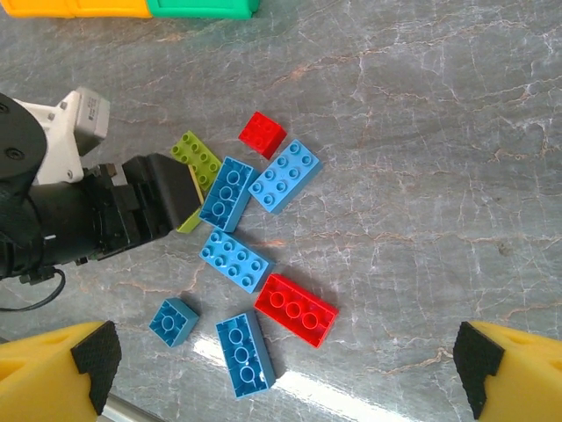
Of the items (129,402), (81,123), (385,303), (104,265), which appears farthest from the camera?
(104,265)

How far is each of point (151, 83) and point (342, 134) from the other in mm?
236

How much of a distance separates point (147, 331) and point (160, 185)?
6.92 inches

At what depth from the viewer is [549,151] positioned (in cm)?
26.1

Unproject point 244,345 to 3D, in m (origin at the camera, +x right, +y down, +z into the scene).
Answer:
(-0.034, 0.117, 0.294)

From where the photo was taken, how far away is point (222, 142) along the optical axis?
0.353m

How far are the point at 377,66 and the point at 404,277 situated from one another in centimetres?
19.0

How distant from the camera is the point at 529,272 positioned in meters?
0.253

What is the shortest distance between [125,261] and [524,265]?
1.215 ft

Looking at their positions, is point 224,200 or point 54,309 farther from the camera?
point 54,309

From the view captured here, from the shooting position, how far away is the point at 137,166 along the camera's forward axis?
25.0 centimetres

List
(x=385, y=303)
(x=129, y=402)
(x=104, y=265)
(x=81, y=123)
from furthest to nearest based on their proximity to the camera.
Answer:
(x=104, y=265) → (x=129, y=402) → (x=385, y=303) → (x=81, y=123)

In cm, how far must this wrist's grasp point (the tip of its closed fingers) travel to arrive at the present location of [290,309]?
19.7

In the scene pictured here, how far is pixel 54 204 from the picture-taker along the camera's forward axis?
0.216m

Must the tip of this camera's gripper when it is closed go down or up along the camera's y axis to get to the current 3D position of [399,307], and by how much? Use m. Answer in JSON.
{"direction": "down", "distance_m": 0.045}

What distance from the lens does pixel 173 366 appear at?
332mm

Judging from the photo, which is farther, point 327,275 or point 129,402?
point 129,402

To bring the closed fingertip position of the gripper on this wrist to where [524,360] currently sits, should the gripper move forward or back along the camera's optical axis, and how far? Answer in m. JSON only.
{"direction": "back", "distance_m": 0.025}

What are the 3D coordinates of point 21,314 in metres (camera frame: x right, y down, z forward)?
(-0.314, 0.127, 0.405)

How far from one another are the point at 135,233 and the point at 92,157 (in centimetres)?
22.8

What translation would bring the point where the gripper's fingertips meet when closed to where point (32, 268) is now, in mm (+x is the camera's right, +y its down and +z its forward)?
(-156, 2, 117)

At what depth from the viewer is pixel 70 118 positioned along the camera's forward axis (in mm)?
246

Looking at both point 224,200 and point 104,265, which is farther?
point 104,265

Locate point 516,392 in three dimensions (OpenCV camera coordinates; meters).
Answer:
(0.048, 0.038, 0.071)

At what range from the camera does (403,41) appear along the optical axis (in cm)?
31.0

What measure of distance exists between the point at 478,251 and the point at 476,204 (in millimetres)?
37

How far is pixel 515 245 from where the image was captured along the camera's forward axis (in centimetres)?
25.8
